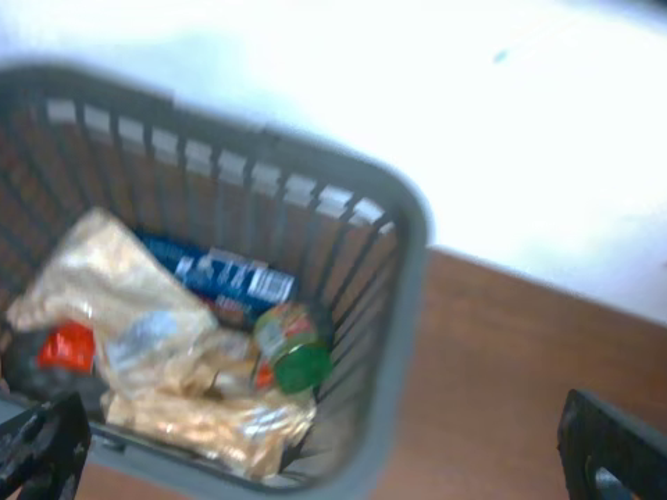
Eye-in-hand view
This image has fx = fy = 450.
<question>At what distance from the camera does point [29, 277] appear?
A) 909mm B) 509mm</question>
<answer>B</answer>
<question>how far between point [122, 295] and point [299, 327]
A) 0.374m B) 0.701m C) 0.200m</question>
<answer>C</answer>
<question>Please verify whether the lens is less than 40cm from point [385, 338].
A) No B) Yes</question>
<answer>B</answer>
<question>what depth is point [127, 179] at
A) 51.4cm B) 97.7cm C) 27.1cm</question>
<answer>A</answer>
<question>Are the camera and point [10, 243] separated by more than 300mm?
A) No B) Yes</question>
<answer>B</answer>
